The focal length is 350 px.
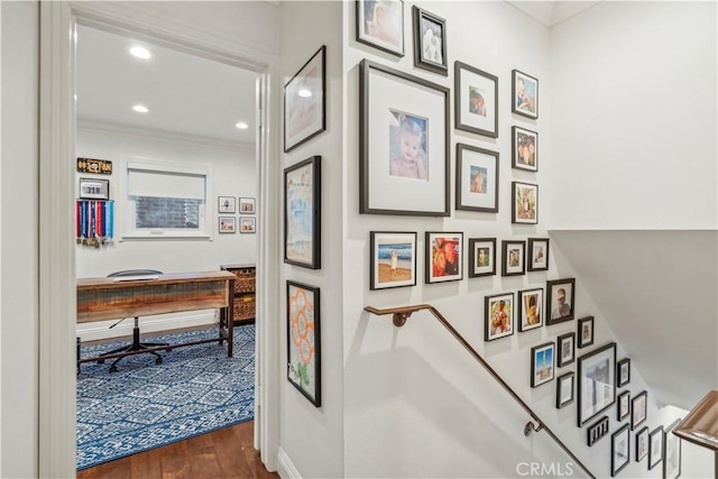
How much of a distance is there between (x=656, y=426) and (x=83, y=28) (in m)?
5.87

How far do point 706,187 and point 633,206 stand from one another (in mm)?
307

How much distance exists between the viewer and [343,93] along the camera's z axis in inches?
55.9

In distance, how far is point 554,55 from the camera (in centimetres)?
229

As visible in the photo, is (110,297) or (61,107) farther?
(110,297)

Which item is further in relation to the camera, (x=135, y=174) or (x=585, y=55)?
(x=135, y=174)

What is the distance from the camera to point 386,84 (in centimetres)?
150

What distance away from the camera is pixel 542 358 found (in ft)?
7.33

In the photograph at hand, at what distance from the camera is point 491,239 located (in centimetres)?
193

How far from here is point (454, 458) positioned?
68.5 inches

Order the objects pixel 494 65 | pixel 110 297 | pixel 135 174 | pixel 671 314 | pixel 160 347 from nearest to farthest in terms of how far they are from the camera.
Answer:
pixel 494 65
pixel 671 314
pixel 110 297
pixel 160 347
pixel 135 174

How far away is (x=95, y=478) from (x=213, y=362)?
1688 mm

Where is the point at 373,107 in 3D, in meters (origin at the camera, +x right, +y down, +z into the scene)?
(0.06, -0.56, 1.46)

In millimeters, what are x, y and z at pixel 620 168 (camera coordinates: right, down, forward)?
(1518, -409, 2008)

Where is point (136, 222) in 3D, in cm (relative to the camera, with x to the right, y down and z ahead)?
(-296, -22, 461)

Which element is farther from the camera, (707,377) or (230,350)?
(230,350)

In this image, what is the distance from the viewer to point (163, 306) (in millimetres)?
3334

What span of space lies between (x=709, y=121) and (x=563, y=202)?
756 millimetres

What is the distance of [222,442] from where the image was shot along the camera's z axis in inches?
90.8

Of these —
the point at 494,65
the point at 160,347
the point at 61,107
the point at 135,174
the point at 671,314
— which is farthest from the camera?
the point at 135,174

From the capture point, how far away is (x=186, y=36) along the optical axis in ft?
5.81

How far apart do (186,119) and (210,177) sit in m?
1.08

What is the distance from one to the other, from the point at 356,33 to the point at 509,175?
1.19 meters
